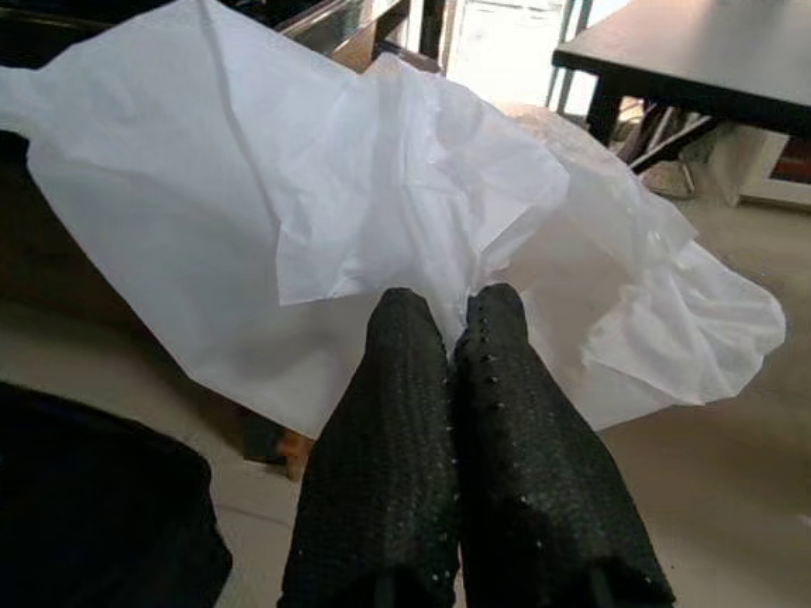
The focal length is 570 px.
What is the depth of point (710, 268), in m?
0.140
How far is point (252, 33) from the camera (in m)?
0.122
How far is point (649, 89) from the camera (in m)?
0.507
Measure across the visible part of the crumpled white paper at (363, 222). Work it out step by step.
Actual size ~ 8.7 cm
Opposite edges: (293, 429), (416, 69)
Size in pixels = sqrt((416 - 293)**2 + (429 - 69)**2) = 380 px
